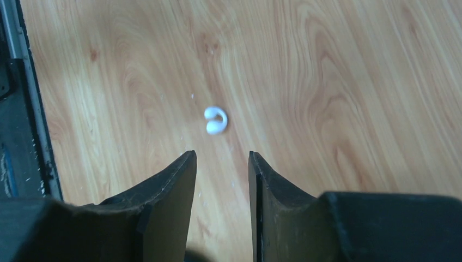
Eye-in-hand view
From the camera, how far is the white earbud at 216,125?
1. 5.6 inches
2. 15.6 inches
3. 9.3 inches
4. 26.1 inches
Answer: 3
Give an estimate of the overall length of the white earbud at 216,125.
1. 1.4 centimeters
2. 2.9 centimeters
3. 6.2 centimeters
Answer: 2
